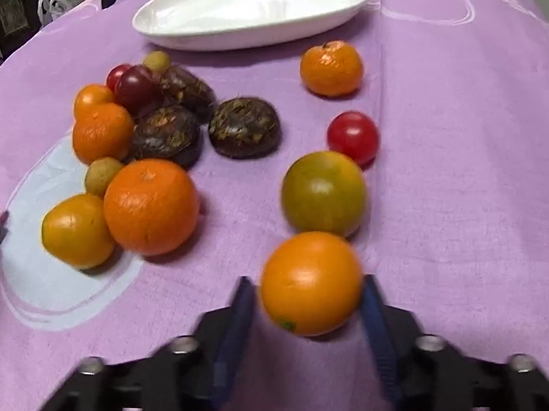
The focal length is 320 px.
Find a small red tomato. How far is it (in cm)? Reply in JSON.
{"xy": [352, 134], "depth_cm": 15.5}
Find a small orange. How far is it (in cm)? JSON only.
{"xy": [312, 276], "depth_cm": 9.9}
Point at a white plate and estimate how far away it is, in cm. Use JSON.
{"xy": [243, 9], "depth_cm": 30.9}
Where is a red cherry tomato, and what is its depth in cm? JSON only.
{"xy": [111, 75], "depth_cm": 20.3}
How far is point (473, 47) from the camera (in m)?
0.240
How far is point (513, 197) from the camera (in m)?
0.144
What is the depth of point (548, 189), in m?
0.146
